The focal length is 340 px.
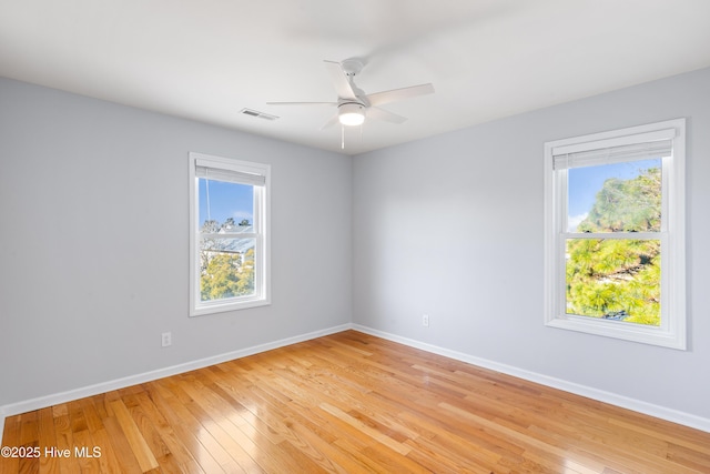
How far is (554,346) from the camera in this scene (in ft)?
10.3

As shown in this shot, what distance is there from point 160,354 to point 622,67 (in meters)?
4.54

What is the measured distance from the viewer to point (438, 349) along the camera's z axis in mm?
4020

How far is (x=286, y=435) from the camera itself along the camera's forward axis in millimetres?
2381

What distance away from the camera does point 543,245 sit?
3229 mm

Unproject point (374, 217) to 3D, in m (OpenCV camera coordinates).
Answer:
(0.27, -0.28, 4.82)

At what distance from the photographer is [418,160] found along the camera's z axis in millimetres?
4254

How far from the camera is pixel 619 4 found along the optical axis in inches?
71.2

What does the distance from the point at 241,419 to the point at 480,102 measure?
129 inches

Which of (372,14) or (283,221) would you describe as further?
(283,221)

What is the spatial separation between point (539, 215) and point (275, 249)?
9.63ft

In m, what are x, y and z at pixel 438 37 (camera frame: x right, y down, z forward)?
(0.51, -1.21, 2.09)

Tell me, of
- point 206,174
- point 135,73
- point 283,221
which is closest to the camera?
point 135,73

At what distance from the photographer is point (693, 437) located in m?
2.35

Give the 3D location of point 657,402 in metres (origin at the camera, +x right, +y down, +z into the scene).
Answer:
(2.31, 1.26, 2.63)

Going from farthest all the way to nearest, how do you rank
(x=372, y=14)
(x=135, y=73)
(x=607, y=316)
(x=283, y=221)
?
(x=283, y=221) > (x=607, y=316) > (x=135, y=73) > (x=372, y=14)

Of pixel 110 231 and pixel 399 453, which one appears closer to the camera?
pixel 399 453

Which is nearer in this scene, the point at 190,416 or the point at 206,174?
the point at 190,416

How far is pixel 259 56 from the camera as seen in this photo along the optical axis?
7.53ft

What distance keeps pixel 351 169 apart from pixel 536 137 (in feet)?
8.43

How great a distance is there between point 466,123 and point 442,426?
9.47 feet

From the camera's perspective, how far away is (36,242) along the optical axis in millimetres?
2721

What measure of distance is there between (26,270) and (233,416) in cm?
198
